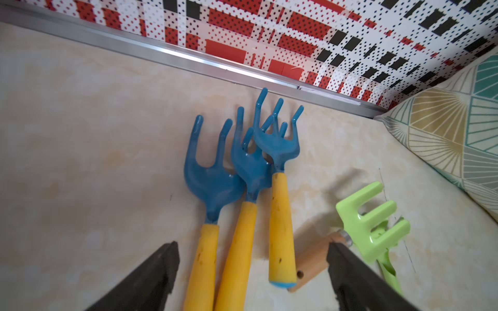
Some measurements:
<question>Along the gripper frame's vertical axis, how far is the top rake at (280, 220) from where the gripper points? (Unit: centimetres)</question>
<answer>5.0 cm down</answer>
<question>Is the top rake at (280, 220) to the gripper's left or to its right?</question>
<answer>Right</answer>
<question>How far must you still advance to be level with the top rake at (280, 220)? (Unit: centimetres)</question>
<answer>6.8 cm</answer>
